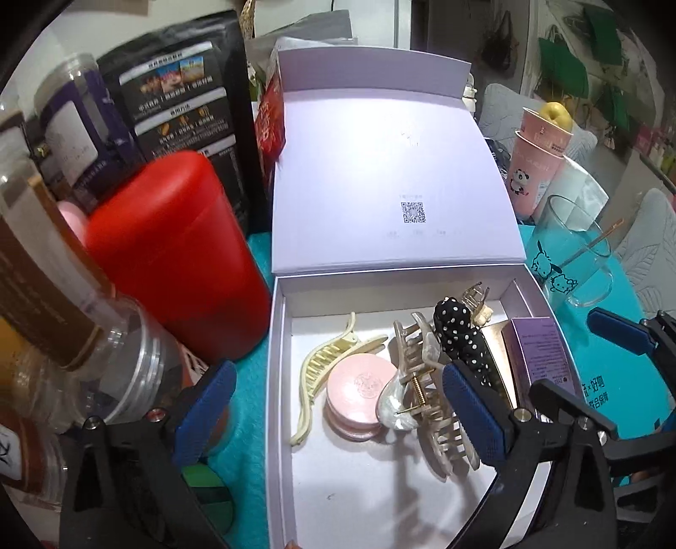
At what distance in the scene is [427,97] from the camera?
0.759 ft

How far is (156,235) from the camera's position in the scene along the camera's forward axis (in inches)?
4.10

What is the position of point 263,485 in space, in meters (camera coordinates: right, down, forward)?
(-0.052, 0.143, 0.140)

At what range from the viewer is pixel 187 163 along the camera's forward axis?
119 millimetres

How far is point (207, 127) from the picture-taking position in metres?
0.173

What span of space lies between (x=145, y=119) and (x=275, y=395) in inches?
9.07

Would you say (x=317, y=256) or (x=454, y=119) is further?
(x=454, y=119)

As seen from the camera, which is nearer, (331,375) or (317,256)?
(331,375)

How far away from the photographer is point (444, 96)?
23.5 cm

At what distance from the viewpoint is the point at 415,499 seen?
12.9 centimetres

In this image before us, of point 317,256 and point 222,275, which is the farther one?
point 317,256

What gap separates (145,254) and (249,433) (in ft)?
0.474

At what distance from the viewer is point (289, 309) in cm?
21.0

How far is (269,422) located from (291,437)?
0.047 meters

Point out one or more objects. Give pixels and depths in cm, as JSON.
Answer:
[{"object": "polka-dot clip", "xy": [463, 338], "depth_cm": 16.1}, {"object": "round pink compact", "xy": [359, 395], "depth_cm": 14.8}, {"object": "lilac box", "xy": [277, 380], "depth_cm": 15.2}]

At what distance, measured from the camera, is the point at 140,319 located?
103 mm

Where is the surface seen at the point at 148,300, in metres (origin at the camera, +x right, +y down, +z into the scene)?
(-0.105, 0.008, 0.118)

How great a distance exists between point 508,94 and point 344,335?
2.758ft
